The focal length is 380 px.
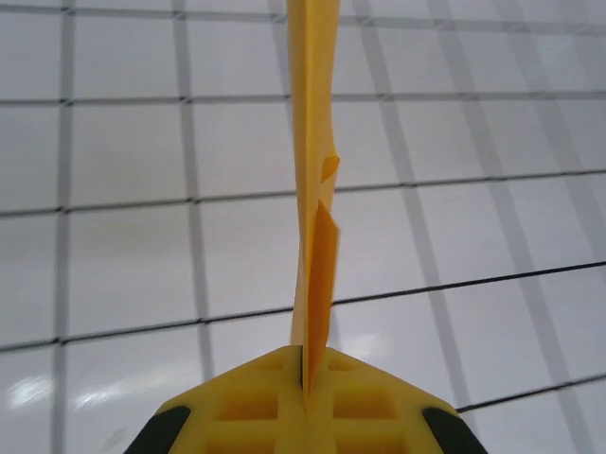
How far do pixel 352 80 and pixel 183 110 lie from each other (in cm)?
17.3

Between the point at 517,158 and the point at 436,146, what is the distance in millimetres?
95

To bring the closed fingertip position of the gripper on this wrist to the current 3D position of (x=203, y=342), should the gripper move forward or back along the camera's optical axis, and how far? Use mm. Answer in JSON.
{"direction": "forward", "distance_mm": 189}

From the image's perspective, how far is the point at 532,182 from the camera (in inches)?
15.34

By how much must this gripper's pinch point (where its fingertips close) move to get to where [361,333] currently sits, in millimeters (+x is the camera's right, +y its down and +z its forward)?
(48, 51, 214)

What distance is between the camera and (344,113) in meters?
0.371

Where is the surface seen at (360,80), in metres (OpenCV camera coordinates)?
(0.061, -0.154, 0.387)

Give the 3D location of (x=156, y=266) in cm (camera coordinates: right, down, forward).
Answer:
(-11.3, 2.9, 29.3)

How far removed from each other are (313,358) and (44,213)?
0.293 meters

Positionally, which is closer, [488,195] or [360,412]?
[360,412]

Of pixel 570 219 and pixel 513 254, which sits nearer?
pixel 513 254

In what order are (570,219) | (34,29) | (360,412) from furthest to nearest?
1. (570,219)
2. (34,29)
3. (360,412)

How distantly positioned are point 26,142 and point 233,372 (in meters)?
0.326

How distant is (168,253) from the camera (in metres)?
0.298

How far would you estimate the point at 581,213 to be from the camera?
38.9 cm

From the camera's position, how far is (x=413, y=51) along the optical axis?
414 millimetres

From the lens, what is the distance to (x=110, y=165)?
31.1 centimetres

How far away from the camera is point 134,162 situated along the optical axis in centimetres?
31.6

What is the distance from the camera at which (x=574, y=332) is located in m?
0.344

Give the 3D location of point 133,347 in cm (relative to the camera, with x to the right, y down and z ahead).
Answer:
(-12.3, 8.7, 27.2)

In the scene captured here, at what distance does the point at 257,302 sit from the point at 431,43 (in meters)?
0.349

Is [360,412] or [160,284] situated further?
[160,284]

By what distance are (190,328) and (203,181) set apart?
0.123m

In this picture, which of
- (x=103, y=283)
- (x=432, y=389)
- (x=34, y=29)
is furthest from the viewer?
(x=34, y=29)

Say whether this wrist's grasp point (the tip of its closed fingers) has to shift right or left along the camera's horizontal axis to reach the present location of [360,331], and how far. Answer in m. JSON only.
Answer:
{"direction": "right", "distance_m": 0.047}

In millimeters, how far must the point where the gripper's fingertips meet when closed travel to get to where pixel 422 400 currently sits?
35

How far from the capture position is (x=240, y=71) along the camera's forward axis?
36.3 cm
